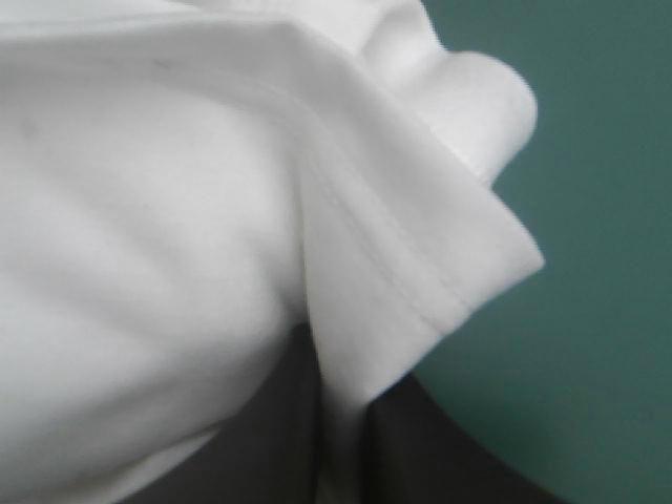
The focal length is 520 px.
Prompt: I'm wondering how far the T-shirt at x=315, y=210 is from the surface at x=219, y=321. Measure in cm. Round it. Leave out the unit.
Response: 3

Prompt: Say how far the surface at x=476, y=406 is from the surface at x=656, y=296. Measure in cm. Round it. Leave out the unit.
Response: 5

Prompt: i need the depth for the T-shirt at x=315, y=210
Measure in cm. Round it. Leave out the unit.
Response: 12

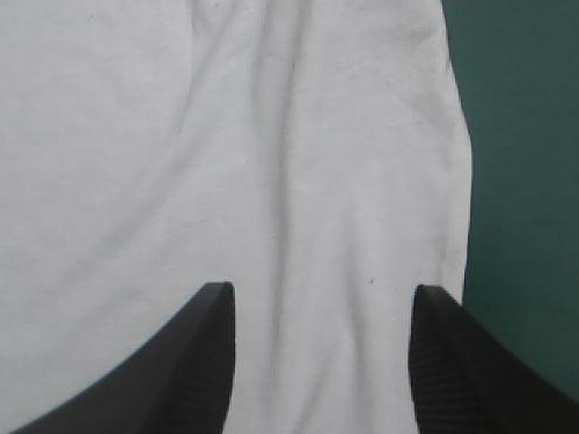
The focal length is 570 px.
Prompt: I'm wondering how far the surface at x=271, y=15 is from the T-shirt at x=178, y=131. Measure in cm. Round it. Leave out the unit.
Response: 7

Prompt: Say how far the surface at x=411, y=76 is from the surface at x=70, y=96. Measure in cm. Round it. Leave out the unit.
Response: 17

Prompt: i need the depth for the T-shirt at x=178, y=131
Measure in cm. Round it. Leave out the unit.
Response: 29

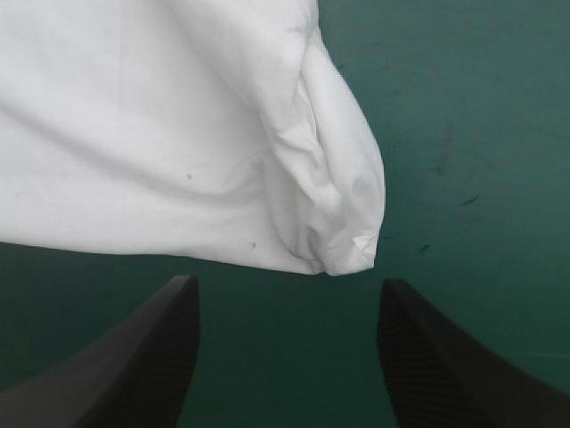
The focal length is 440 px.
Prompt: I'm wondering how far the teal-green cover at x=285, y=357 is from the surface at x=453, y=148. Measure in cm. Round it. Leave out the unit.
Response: 14

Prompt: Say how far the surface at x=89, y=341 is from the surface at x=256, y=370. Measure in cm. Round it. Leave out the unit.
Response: 10

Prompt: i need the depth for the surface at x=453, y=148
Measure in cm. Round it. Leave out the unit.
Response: 21

